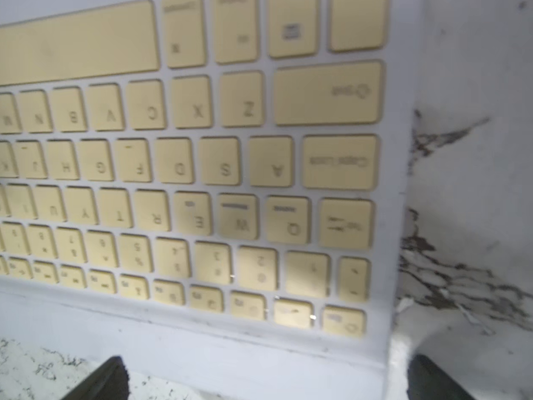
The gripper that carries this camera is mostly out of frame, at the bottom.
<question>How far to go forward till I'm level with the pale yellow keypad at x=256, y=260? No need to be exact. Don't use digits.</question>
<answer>two centimetres</answer>
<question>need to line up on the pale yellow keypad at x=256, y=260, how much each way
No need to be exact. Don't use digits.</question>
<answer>left one centimetre, up three centimetres</answer>
